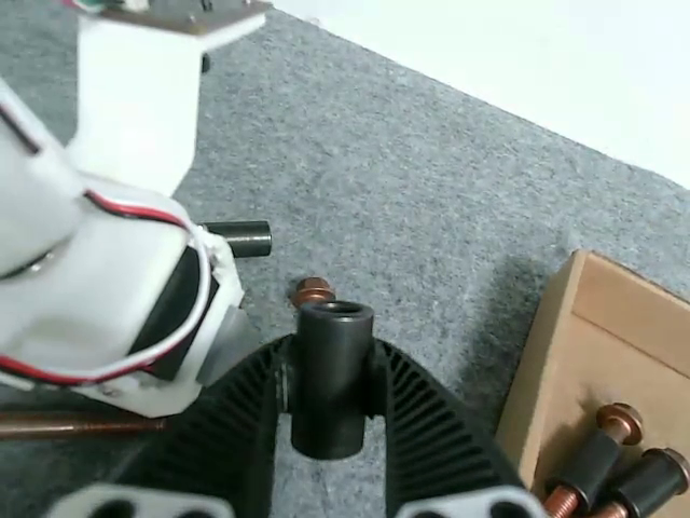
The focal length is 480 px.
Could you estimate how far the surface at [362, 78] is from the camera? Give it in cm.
It's 39.7 cm away.
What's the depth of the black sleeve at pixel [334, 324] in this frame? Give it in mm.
The camera is 114 mm from the black sleeve at pixel [334, 324].
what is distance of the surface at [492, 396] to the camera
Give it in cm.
Looks like 23.1 cm.
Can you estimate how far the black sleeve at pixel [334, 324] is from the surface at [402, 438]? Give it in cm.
About 3.2 cm apart.
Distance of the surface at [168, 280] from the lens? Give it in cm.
That's 12.1 cm.
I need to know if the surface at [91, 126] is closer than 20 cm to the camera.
Yes
